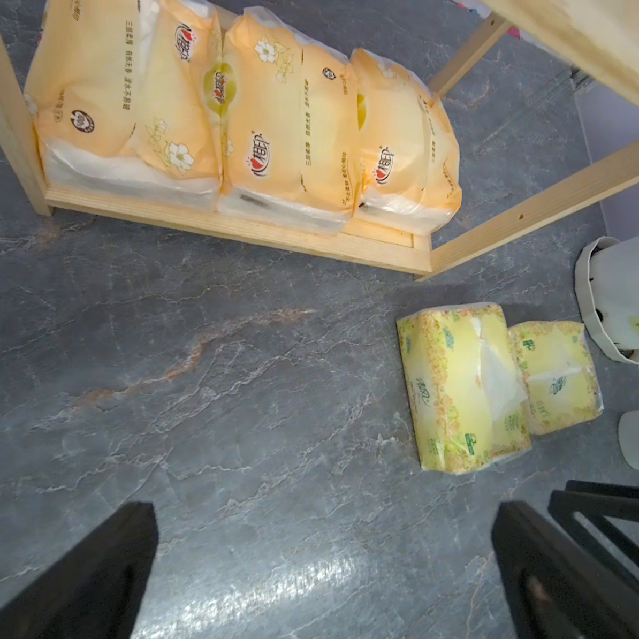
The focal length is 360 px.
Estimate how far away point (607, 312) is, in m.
0.453
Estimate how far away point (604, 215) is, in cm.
55.8
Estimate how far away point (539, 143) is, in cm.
50.9
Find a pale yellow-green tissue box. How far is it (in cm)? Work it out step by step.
Pixel: (465, 386)
Edge pixels: (409, 397), (520, 378)
Size in the image = √((520 - 409)² + (397 - 378)²) = 113 px
Real size ≈ 10.0 cm
Depth = focal length · real size / size in the image = 360 · 10.0 / 113 = 31.9 cm
